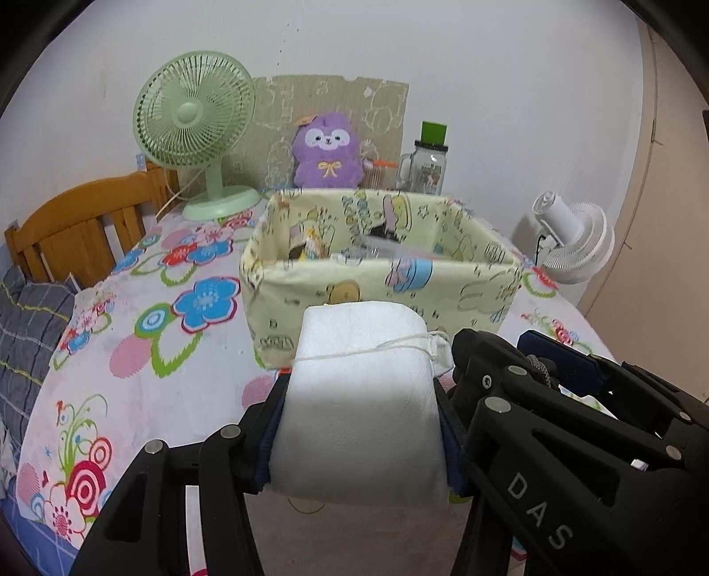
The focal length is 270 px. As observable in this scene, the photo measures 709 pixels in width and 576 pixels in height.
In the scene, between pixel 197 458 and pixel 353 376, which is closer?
pixel 197 458

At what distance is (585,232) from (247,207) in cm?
86.2

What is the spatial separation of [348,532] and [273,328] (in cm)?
13.6

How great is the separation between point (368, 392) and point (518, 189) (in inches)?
33.79

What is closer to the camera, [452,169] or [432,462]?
[432,462]

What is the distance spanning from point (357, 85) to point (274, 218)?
48.7 centimetres

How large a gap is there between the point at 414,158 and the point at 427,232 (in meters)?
0.29

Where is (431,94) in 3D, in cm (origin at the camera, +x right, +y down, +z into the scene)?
(17.9, -51.4, 48.4)

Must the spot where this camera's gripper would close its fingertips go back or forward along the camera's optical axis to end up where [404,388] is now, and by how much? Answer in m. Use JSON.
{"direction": "back", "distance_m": 0.037}

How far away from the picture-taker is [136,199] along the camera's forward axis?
477 millimetres

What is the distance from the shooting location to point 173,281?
0.939 ft

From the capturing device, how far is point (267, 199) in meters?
0.52

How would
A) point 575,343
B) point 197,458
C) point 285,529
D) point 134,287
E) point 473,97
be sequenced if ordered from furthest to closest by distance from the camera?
point 473,97, point 134,287, point 575,343, point 285,529, point 197,458

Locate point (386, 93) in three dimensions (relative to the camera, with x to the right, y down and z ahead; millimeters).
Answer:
(67, -494, 476)

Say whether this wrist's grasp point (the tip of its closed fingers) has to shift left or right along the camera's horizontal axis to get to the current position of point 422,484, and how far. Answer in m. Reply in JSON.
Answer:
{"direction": "right", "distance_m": 0.021}

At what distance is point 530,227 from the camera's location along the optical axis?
0.77 m

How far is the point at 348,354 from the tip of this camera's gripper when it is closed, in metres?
0.03

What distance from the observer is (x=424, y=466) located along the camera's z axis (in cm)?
7.6

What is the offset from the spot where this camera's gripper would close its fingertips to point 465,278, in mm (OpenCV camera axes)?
(69, -55, 32)

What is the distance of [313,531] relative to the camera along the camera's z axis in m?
0.12

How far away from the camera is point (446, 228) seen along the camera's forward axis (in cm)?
27.6

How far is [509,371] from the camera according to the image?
7.5cm

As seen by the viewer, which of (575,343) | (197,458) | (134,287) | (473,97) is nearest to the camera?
(197,458)

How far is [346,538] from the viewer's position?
11.7 centimetres

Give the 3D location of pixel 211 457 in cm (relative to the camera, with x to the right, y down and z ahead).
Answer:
(-4.1, 4.2, 6.1)

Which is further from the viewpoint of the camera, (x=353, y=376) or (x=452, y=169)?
(x=452, y=169)

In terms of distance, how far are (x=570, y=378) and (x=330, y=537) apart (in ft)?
0.51
